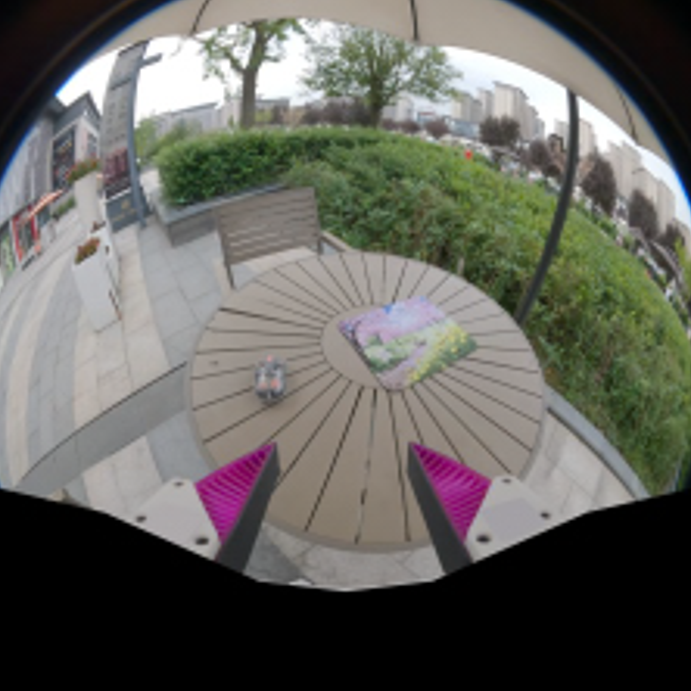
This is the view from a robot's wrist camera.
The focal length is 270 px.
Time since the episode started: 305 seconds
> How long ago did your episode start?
The episode started 305 seconds ago.
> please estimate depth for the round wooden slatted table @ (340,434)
0.44 m
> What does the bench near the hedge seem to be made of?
Wooden slats
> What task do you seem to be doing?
Handling small items outdoors
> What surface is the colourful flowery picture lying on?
A round slatted table
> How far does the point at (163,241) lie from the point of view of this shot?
2.74 m
